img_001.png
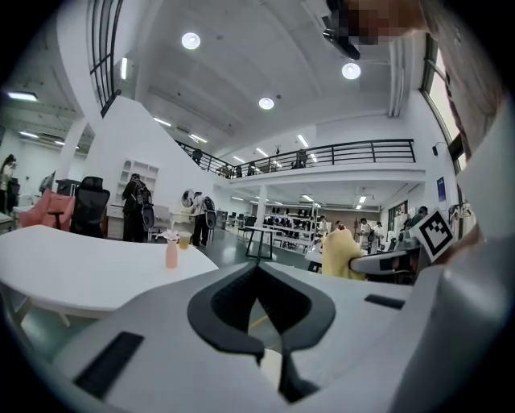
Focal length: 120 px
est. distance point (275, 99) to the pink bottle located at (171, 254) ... 5.92 m
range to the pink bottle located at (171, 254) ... 0.48 m
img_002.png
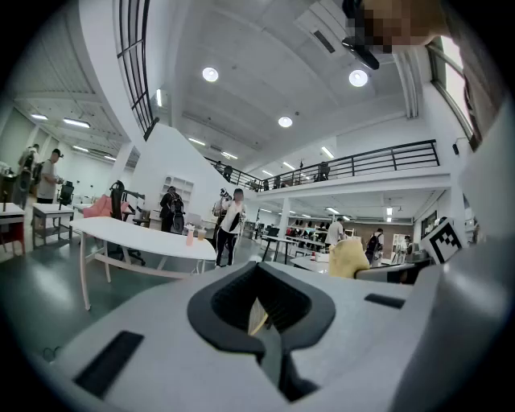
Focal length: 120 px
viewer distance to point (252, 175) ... 7.92 m
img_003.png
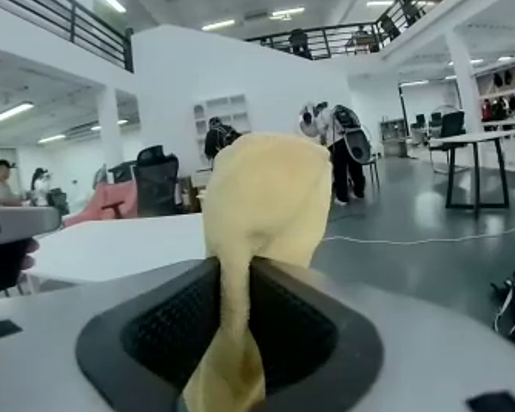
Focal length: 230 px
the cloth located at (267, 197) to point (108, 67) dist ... 4.08 m
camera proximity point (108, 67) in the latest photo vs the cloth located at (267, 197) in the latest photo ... the cloth located at (267, 197) in the latest photo
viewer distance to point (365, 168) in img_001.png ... 2.85 m
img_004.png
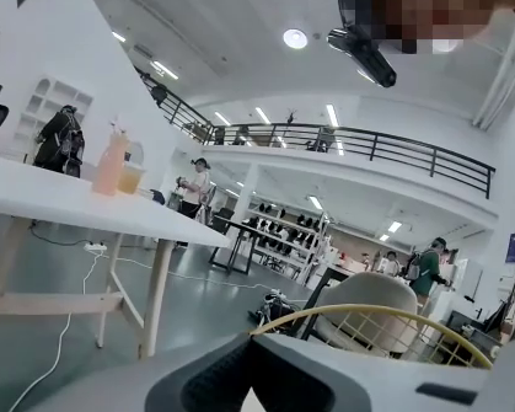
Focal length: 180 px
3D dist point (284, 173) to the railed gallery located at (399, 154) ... 2.86 m
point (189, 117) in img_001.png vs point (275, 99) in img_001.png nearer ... point (275, 99) in img_001.png
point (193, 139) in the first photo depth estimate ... 5.74 m
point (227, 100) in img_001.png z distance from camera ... 4.27 m
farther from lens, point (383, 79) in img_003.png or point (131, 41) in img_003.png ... point (383, 79) in img_003.png
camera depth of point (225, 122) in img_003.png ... 3.74 m
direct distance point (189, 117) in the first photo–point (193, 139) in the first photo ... 1.20 m
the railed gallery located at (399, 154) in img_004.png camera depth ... 3.77 m
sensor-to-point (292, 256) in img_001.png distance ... 3.53 m
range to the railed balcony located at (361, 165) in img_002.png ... 3.26 m
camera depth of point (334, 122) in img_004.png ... 5.17 m
